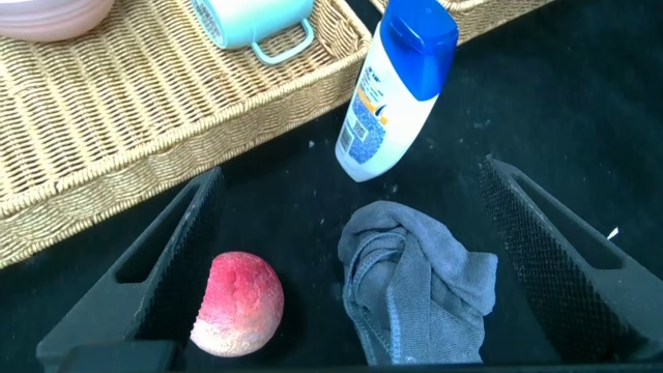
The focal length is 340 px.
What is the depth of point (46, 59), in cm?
30.6
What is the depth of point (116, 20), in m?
0.337
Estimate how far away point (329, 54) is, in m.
0.357
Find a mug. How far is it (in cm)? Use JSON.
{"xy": [254, 21], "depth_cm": 30.7}
